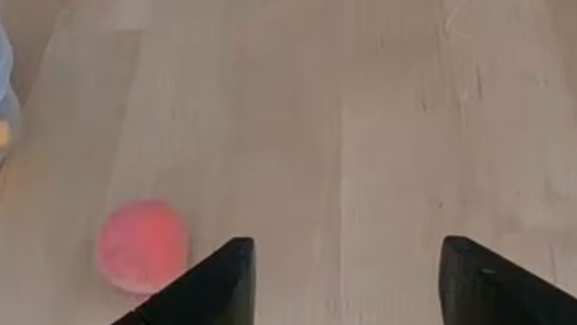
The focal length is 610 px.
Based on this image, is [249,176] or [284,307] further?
[249,176]

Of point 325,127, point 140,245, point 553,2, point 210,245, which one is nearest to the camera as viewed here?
point 140,245

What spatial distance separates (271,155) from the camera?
24.4cm

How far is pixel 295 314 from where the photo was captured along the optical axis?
0.208 meters

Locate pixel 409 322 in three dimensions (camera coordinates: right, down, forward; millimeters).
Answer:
(41, 54, 203)

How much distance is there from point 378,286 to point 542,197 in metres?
0.072

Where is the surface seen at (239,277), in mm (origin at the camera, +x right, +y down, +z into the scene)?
(-7, 17, 88)

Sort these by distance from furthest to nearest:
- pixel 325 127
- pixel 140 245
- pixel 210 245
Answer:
pixel 325 127
pixel 210 245
pixel 140 245

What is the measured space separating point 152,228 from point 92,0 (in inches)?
5.95

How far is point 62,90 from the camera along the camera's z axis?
0.272 metres

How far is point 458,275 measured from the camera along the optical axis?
0.308 feet

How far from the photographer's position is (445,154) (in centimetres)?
23.8

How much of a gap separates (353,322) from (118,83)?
149 millimetres

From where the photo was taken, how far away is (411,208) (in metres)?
0.226

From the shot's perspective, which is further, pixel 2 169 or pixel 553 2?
pixel 553 2

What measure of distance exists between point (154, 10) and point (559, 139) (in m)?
0.194

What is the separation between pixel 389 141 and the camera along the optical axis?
0.244 metres

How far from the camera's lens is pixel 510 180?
0.753ft

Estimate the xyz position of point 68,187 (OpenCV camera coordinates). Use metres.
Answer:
(-0.088, 0.010, 0.243)

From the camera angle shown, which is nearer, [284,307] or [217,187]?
[284,307]

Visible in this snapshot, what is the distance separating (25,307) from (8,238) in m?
0.031

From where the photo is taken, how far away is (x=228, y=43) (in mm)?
279

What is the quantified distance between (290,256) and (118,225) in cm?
6.1
